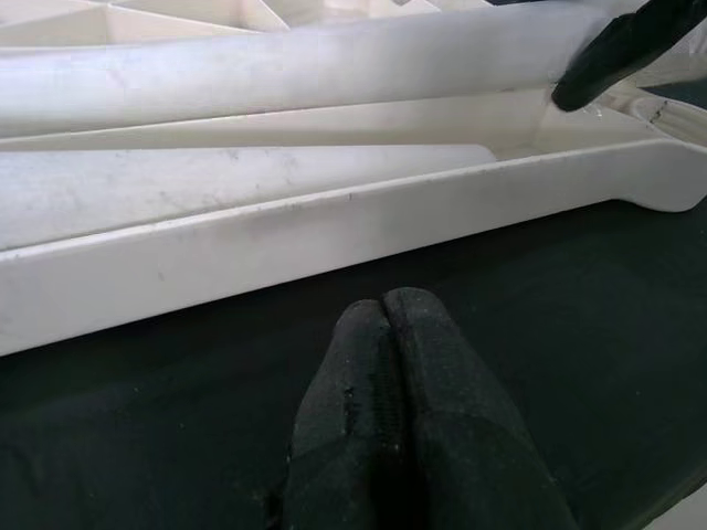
In this picture, how far from the camera is the point at (282,271) in mm? Return JSON.
=> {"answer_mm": 150}
Which object has the greater depth, the point at (645,414) or the point at (57,267)? Return JSON.
=> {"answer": "point at (645,414)"}
Tell me the distance from the viewpoint to the point at (113,123). I need it in mm. Return JSON.
=> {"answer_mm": 152}
From this vantage point, how far off is the point at (132,409) in mm? Return JSON.
=> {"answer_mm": 133}
Depth of the point at (61,426) from the viewer in mm? Return JSON.
=> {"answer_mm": 127}
Estimate how far from the lens the point at (33,326) is. I need it in mm. Return JSON.
=> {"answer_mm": 126}
How far does the point at (61,426) sit from the point at (282,271) in mm? Return JSON.
=> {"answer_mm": 77}
